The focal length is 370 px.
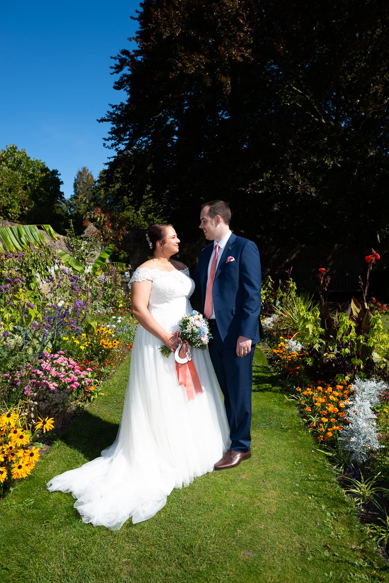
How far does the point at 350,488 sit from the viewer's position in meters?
3.37

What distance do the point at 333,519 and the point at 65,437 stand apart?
3.03m

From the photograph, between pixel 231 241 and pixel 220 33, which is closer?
pixel 231 241

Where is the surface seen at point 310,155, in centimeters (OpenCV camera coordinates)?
(388, -456, 1252)

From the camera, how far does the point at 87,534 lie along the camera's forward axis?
2.86m

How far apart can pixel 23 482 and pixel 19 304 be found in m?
3.15

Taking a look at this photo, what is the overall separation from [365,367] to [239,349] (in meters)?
2.23

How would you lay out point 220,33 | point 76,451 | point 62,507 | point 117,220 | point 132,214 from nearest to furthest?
1. point 62,507
2. point 76,451
3. point 220,33
4. point 117,220
5. point 132,214

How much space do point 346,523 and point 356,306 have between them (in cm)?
303

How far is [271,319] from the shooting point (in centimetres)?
864

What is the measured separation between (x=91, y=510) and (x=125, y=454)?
23.6 inches

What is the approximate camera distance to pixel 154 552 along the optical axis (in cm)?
268

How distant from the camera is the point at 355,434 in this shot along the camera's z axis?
3.62 meters

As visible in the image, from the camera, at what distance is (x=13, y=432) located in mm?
3277

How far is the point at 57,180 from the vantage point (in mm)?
37469

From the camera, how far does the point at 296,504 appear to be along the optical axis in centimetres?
318

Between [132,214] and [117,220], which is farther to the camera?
[132,214]

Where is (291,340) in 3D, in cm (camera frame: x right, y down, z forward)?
(171, 87, 661)

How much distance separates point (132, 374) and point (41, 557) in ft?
5.12

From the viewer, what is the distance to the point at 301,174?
1291 cm

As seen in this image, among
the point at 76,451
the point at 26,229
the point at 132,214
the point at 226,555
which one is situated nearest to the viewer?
the point at 226,555

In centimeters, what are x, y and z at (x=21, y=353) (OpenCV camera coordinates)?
(-205, 74, 442)

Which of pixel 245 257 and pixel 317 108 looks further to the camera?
pixel 317 108
